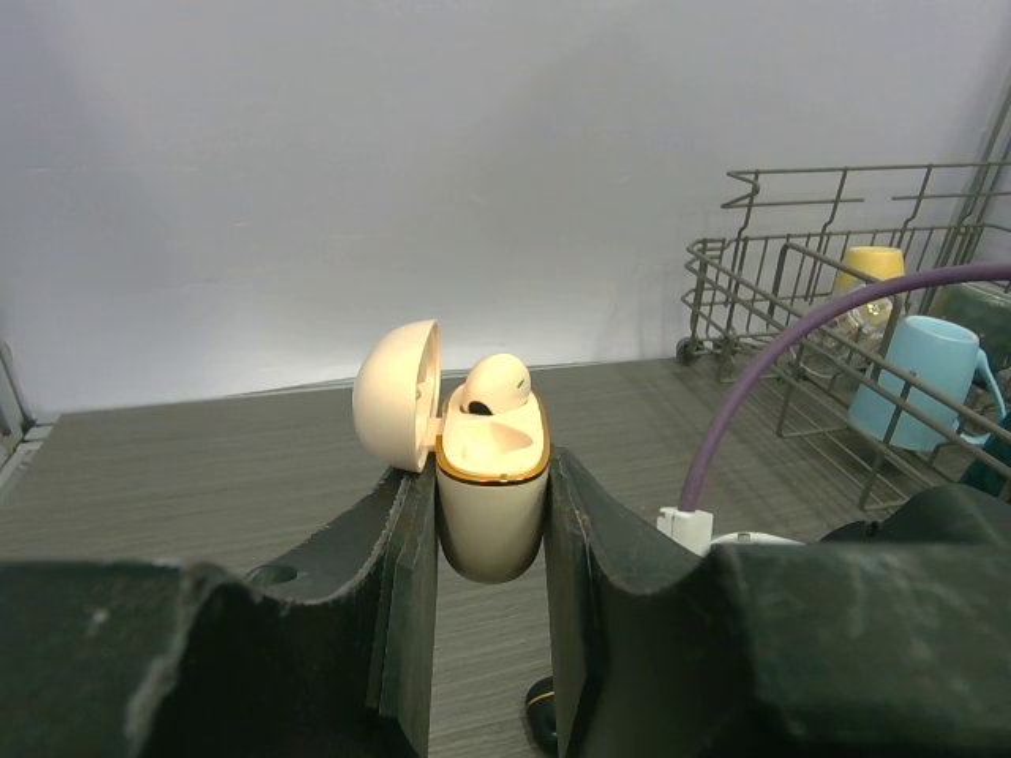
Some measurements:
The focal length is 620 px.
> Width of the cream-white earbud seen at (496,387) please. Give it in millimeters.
Approx. 15 millimeters
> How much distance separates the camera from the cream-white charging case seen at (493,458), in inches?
Approx. 5 inches
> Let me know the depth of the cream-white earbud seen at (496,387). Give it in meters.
Approx. 0.14 meters
